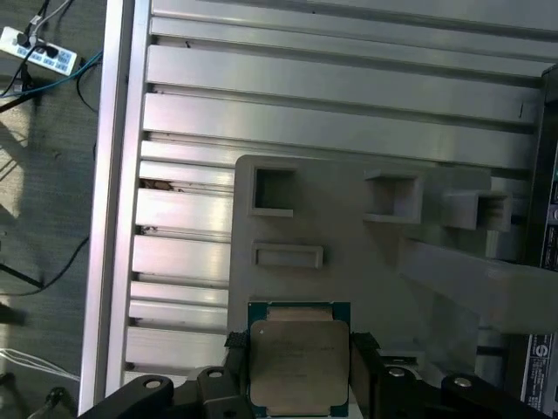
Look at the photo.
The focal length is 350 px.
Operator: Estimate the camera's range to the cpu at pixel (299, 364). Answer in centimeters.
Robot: approximately 14.2 centimeters
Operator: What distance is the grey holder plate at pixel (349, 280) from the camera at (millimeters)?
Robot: approximately 290 millimeters
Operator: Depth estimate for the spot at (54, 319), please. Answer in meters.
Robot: approximately 1.117 meters
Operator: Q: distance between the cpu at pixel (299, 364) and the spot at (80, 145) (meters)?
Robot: approximately 1.170 meters
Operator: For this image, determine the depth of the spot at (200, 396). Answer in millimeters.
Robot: approximately 96 millimeters
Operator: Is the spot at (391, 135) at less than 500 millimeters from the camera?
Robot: yes
